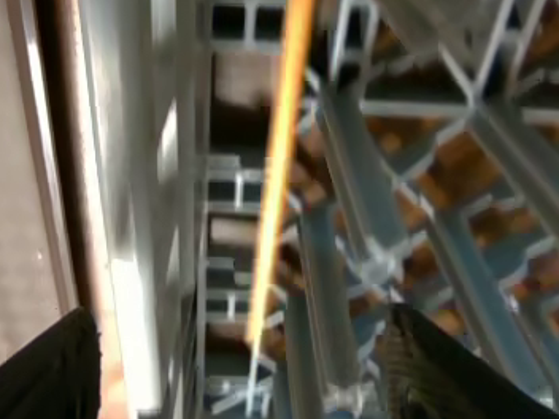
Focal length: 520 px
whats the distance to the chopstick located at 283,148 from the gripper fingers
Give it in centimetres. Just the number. 10
